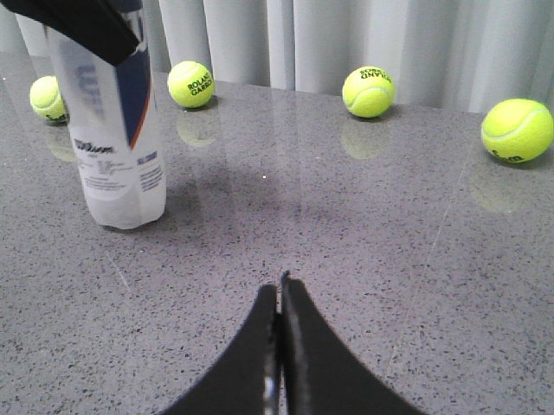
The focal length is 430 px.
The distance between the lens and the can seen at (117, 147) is 33.3 centimeters.
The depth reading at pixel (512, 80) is 56.4 centimeters.
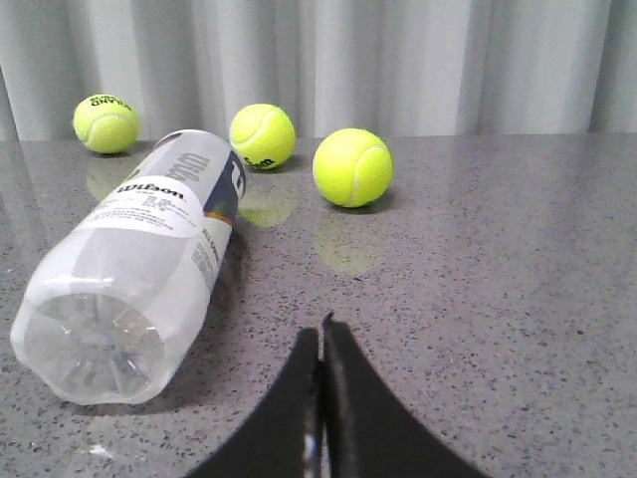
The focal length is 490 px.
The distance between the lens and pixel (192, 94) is 65.9 centimeters.
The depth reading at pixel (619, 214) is 41.0 centimeters.
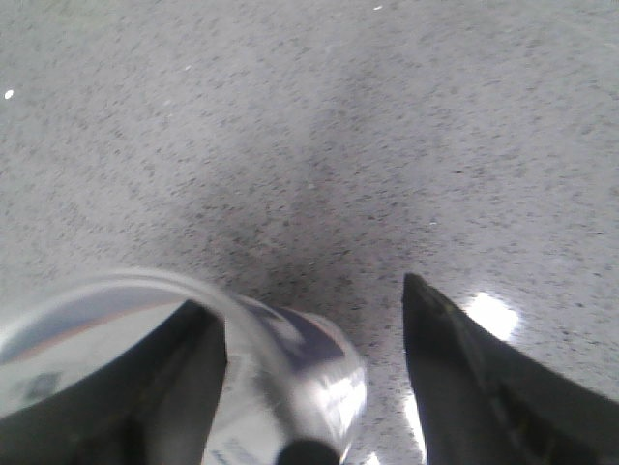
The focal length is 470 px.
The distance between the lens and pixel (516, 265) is 27.8 centimeters.
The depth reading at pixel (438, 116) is 29.9 centimeters.
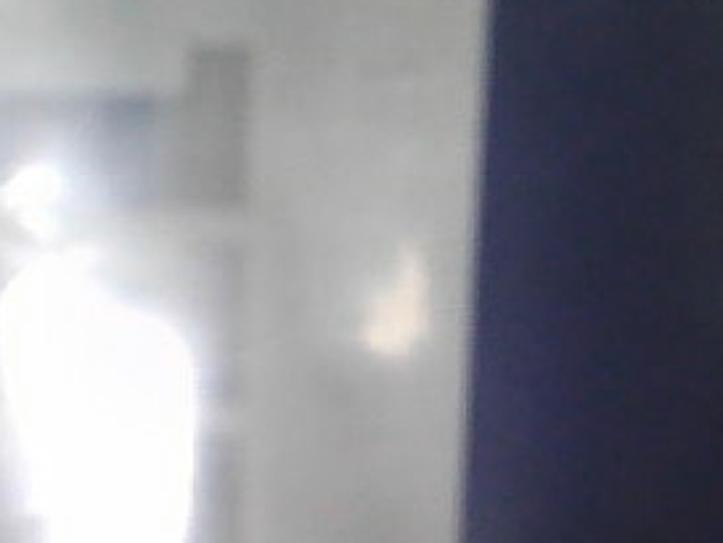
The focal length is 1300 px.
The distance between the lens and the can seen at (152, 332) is 6.5 centimeters.
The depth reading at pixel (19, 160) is 6.4 centimeters.
